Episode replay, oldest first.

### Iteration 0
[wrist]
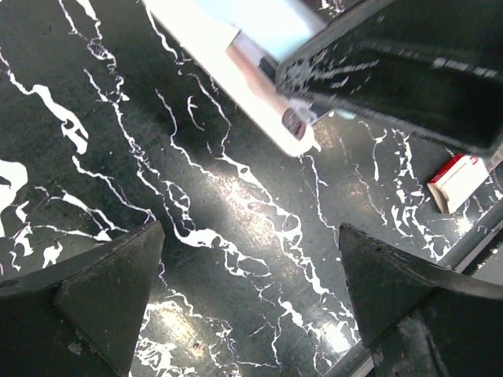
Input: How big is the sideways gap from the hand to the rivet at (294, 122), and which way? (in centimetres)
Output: Right by 2.1 centimetres.
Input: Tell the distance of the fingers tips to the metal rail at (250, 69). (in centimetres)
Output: 7.5 centimetres.
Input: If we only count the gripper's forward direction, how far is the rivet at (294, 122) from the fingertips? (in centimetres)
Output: 3.6 centimetres.

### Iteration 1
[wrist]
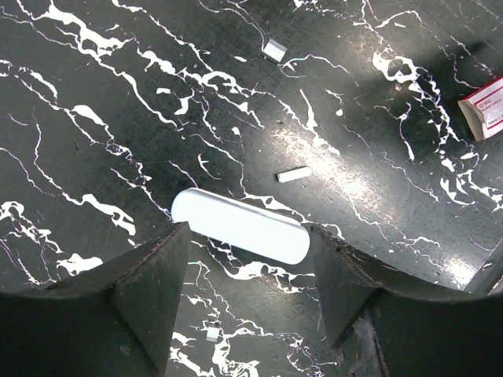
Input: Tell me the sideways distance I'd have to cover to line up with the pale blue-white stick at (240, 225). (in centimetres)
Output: Left by 0.7 centimetres.

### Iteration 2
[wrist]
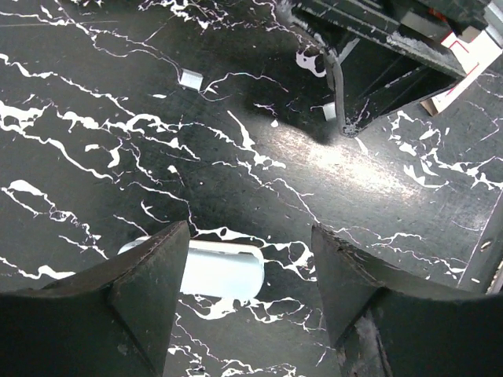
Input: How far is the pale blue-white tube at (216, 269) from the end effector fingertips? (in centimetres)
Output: 6.8 centimetres.
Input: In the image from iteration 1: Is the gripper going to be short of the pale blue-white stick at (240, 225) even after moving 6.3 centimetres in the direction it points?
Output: No.
